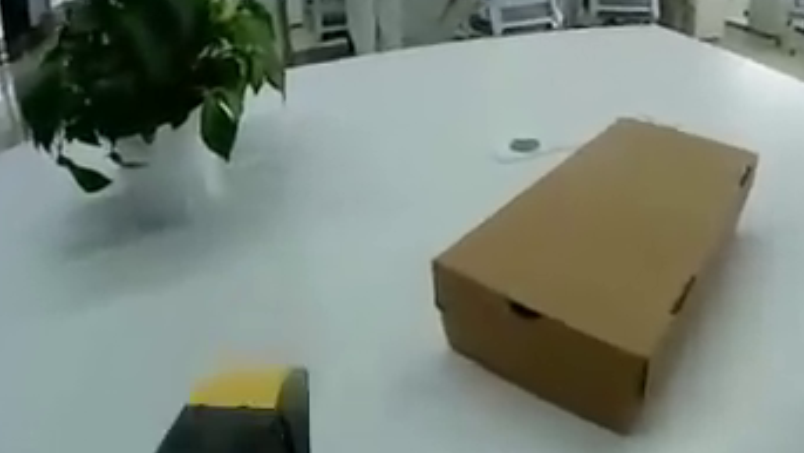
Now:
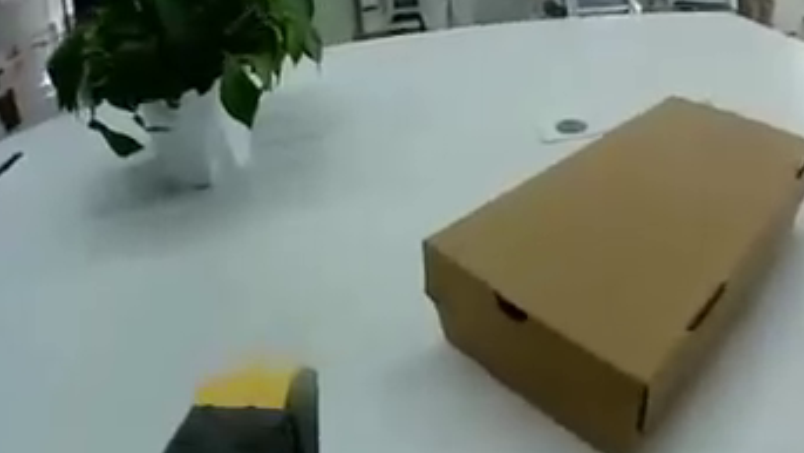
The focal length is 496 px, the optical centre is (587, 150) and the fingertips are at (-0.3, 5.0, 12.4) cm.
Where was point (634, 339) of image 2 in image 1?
[629, 324]
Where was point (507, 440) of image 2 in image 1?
[517, 426]
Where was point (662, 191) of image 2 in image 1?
[631, 204]
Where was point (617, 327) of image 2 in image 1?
[614, 316]
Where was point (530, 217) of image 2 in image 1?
[523, 233]
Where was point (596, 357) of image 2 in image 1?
[602, 342]
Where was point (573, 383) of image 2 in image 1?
[577, 368]
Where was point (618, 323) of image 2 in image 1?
[615, 314]
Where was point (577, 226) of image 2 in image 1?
[564, 238]
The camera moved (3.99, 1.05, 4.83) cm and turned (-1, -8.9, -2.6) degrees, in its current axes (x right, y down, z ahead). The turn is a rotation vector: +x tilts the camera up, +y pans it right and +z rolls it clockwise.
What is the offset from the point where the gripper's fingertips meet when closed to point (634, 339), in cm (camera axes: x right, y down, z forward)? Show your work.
Match in image 1: (629, 324)
Lens distortion: small
Corrected for the turn = (629, 324) rotated by (1, 8.9, 2.6) degrees = (700, 322)
Parallax in x = 700 - 634 = 66 px
Pixels from centre = 700 - 587 = 113 px
Depth = (focal length * move right - pixels from centre * move ahead) / parallax = (496 * 3.99 - 113 * 4.83) / 66 = (1979.04 - 545.79) / 66 = 1433.25 / 66 = 21.7 cm
Right of the camera ~ 2.1 cm
Down from the camera ~ 8.7 cm
Offset = (right, down, depth) - fingertips = (2.1, 8.7, 21.7) - (-0.3, 5.0, 12.4) = (2.4, 3.7, 9.3) cm
Would the fingertips close on that exact spot? no
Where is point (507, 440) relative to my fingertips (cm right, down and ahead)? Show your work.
Match in image 1: (517, 426)
Lens distortion: significant, but it mostly cancels in the depth
Corrected for the turn = (517, 426) rotated by (1, 8.9, 2.6) degrees = (583, 410)
Parallax in x = 583 - 507 = 76 px
Pixels from centre = 583 - 587 = -4 px
Depth = (focal length * move right - pixels from centre * move ahead) / parallax = (496 * 3.99 - (-4) * 4.83) / 76 = (1979.04 - (-19.32)) / 76 = 1998.36 / 76 = 26.3 cm
Right of the camera ~ -4.9 cm
Down from the camera ~ 17.7 cm
Offset = (right, down, depth) - fingertips = (-4.9, 17.7, 26.3) - (-0.3, 5.0, 12.4) = (-4.6, 12.7, 13.9) cm
Would the fingertips close on that exact spot? no
